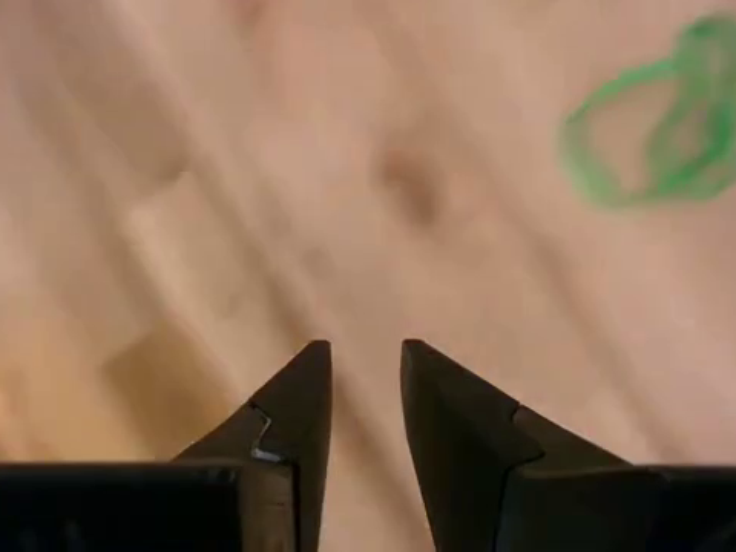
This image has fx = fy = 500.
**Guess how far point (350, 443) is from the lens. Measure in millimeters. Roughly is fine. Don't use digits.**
two hundred two millimetres

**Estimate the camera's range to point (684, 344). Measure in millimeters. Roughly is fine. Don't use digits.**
two hundred eight millimetres

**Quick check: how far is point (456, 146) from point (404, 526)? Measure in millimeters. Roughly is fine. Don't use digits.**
one hundred fifty-seven millimetres

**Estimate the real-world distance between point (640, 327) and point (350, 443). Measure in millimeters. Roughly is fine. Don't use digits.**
one hundred twenty-six millimetres

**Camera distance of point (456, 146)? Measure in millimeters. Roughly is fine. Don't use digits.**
two hundred six millimetres

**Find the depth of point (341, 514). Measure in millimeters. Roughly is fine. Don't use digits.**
two hundred two millimetres

